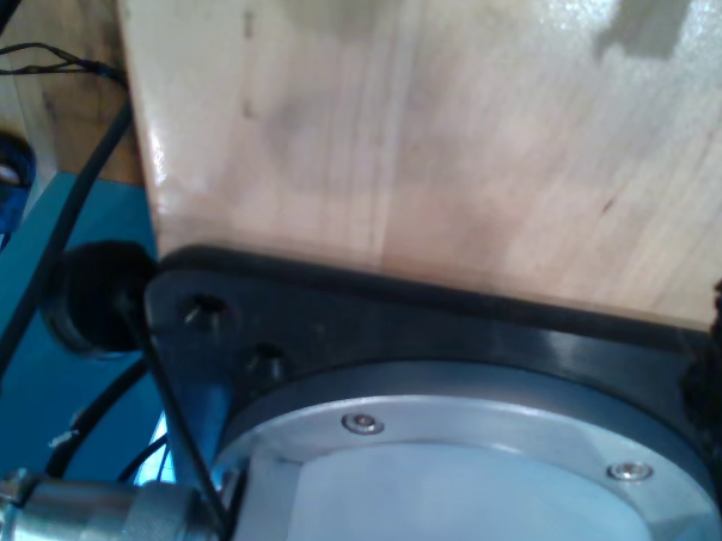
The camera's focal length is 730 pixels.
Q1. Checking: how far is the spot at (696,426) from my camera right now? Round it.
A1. 15 cm

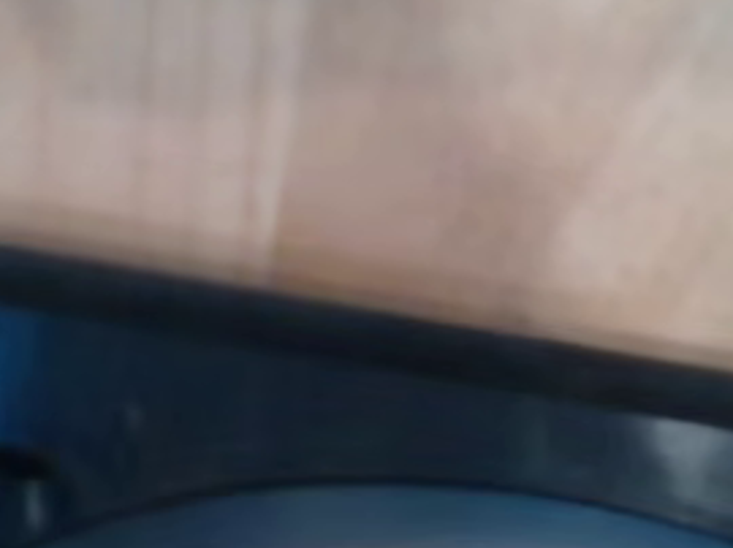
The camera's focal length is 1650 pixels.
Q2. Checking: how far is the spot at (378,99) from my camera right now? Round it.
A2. 12 cm

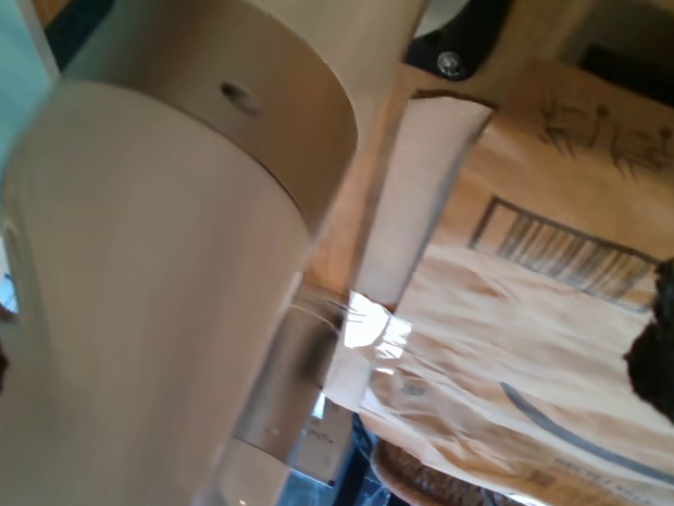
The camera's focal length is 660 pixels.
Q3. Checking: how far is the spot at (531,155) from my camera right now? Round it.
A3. 23 cm

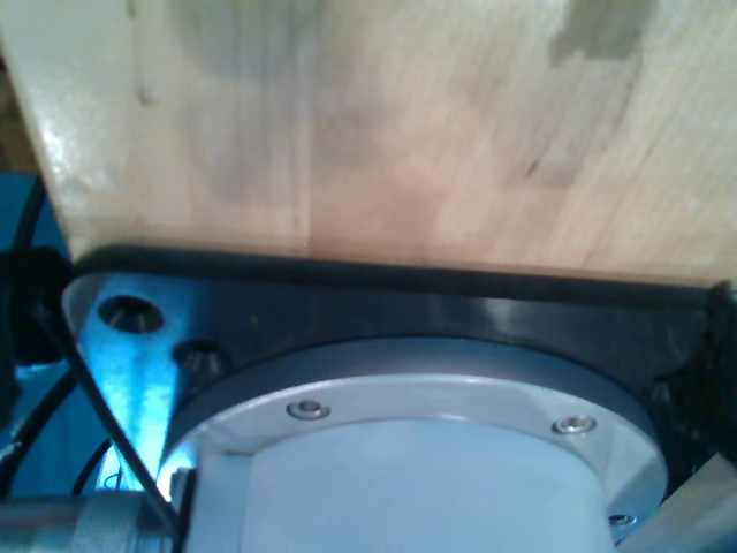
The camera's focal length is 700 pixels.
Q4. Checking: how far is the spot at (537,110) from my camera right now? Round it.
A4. 10 cm

